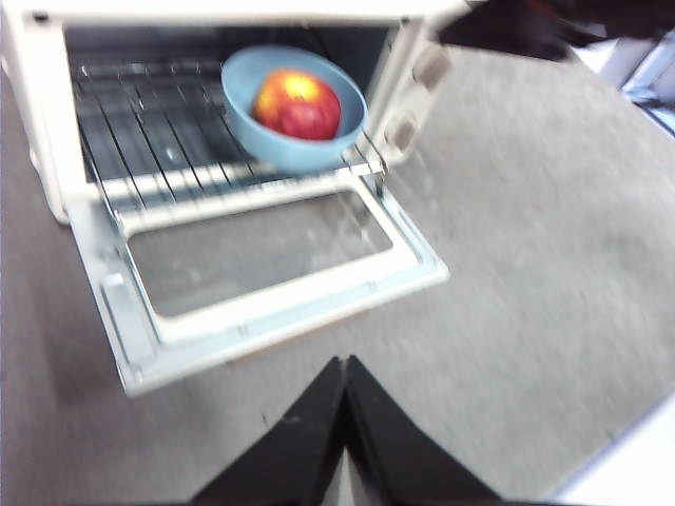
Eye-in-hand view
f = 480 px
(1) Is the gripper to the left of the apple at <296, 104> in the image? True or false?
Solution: false
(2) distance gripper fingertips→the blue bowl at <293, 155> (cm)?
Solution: 27.9 centimeters
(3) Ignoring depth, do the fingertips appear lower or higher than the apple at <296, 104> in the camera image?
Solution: lower
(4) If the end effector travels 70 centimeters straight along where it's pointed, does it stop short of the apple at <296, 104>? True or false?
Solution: false
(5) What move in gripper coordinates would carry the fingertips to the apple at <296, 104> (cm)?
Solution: 3.9 centimeters to the left, 4.9 centimeters up and 28.5 centimeters forward
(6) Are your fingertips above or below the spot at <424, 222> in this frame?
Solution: below
